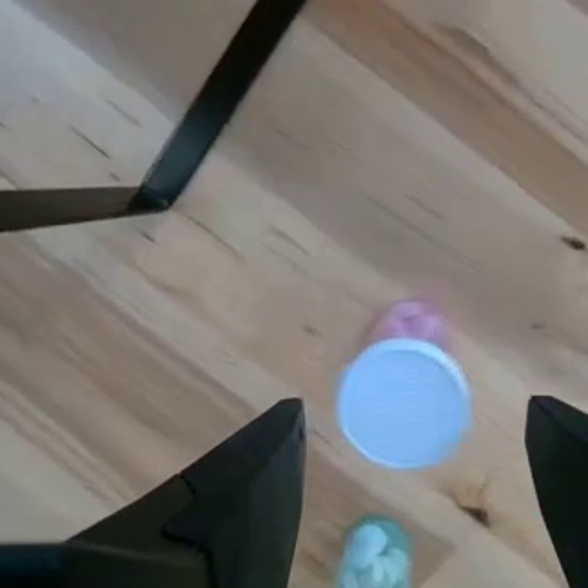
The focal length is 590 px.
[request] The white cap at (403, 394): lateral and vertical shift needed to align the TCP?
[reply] Left by 0.004 meters, then up by 0.000 meters
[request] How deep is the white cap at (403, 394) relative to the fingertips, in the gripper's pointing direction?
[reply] Roughly 0.010 meters
